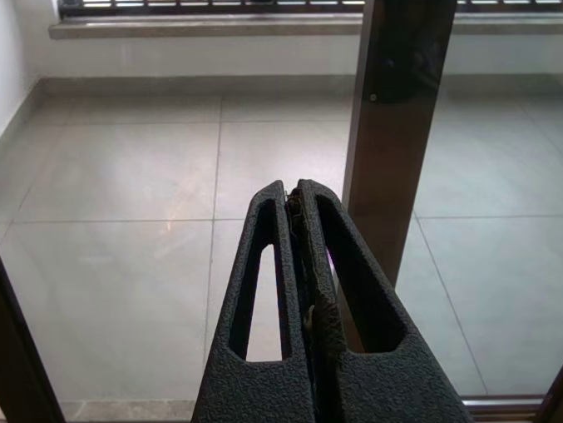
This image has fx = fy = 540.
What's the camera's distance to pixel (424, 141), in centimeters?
Looking through the camera, pixel (424, 141) is about 61.9 cm away.
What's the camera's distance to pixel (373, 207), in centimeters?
Looking through the camera, pixel (373, 207) is about 68.8 cm away.
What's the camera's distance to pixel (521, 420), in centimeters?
Looking through the camera, pixel (521, 420) is about 108.6 cm away.
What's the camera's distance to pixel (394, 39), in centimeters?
Looking through the camera, pixel (394, 39) is about 53.6 cm away.
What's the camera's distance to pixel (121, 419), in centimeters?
Looking through the camera, pixel (121, 419) is about 97.6 cm away.
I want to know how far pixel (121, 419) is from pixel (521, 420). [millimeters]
Pixel (121, 419) and pixel (521, 420) sit about 778 mm from each other.
